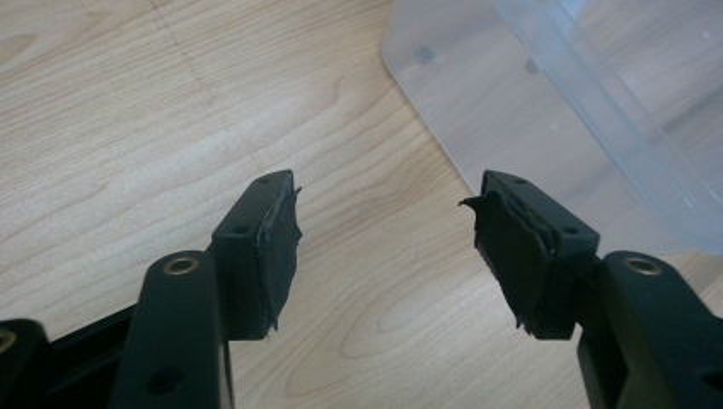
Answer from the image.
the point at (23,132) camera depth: 7.1 inches
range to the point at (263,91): 8.1 inches
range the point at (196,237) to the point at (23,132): 4.0 inches
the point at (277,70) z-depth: 8.3 inches
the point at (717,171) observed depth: 9.5 inches
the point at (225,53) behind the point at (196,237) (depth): 1.2 inches
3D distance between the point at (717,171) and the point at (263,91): 11.6 inches
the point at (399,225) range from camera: 7.8 inches
